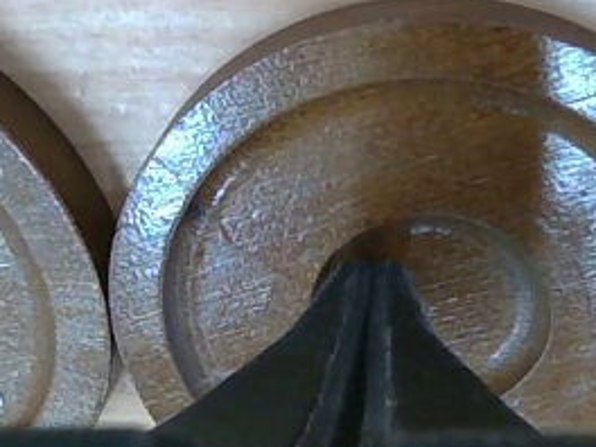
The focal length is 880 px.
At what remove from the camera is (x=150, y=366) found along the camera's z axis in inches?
6.40

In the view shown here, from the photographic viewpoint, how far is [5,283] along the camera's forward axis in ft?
0.518

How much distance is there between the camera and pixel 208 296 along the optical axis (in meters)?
0.155

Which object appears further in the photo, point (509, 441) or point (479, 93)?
point (479, 93)

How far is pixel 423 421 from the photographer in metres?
0.082

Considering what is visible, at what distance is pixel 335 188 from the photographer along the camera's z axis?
0.141 meters

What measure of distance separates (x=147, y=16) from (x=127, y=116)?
18 mm

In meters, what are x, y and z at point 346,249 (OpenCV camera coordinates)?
(0.008, 0.004, 0.146)

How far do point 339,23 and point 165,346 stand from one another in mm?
66

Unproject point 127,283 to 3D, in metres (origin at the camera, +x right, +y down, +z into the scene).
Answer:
(-0.028, 0.010, 0.155)

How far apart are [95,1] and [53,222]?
0.037 m

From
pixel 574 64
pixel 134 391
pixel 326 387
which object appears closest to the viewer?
pixel 326 387

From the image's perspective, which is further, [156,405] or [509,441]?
[156,405]

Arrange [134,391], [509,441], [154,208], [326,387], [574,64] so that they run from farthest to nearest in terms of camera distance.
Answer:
[134,391] → [154,208] → [574,64] → [326,387] → [509,441]

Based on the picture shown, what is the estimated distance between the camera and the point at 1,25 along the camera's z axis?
14.3 centimetres

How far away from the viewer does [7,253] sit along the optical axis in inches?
6.08

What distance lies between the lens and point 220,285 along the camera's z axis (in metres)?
0.154

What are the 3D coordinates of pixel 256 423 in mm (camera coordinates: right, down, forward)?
(-4, 18, 83)

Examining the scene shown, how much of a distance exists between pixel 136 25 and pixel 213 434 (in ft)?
0.261

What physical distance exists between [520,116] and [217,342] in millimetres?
67

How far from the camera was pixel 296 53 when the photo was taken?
132 millimetres

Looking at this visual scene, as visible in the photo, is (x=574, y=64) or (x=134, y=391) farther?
(x=134, y=391)
